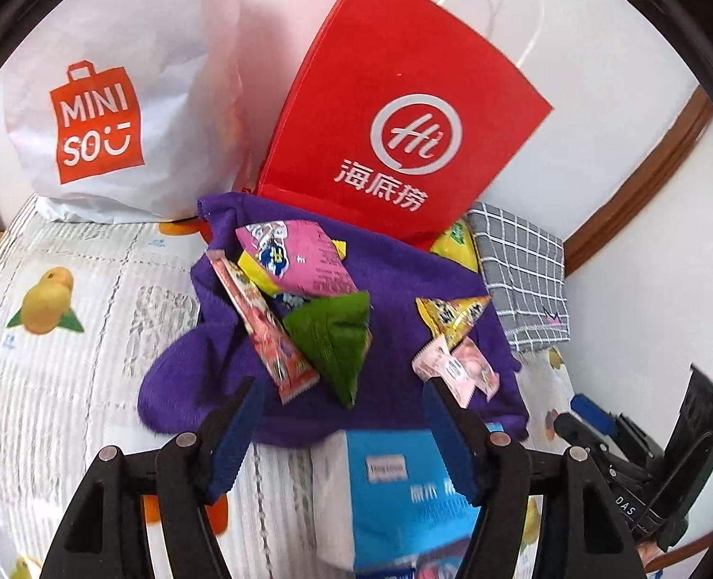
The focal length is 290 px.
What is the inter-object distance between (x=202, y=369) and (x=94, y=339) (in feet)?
0.326

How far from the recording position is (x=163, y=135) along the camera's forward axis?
150mm

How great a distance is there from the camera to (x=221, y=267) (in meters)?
0.183

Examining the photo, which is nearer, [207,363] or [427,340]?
[207,363]

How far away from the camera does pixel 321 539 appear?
135mm

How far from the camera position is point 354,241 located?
30.7 cm

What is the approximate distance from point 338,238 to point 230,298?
0.142m

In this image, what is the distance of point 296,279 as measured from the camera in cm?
20.4

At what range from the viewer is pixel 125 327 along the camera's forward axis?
0.162 m

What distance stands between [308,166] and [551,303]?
52.3cm

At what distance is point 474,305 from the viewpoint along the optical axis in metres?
0.293

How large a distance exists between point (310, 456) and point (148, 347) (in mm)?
140

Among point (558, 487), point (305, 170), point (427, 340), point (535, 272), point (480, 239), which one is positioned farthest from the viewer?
point (535, 272)

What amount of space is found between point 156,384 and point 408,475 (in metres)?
0.157

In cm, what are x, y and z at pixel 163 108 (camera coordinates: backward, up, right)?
(-13.4, 12.5, -12.6)

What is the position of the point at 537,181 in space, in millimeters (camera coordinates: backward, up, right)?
(-424, 198, 326)

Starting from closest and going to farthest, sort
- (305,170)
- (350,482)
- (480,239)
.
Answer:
(350,482) → (305,170) → (480,239)

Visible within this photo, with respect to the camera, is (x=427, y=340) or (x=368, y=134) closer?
(x=368, y=134)

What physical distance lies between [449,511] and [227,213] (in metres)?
0.286

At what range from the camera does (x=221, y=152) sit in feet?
0.693

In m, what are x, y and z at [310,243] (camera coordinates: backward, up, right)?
(-0.210, 0.034, -0.033)

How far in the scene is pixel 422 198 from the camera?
0.943 feet

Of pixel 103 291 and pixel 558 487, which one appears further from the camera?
pixel 103 291
